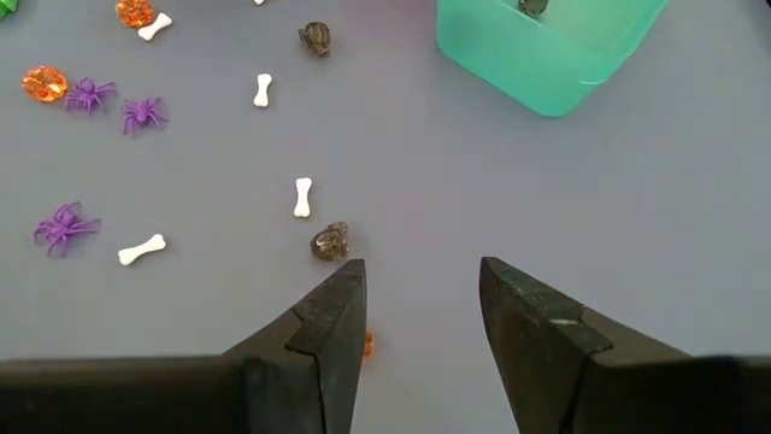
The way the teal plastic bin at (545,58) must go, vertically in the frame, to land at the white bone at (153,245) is down.
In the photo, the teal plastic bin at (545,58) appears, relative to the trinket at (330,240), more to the right.
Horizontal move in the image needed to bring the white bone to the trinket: right.
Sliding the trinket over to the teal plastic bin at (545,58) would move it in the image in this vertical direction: up.
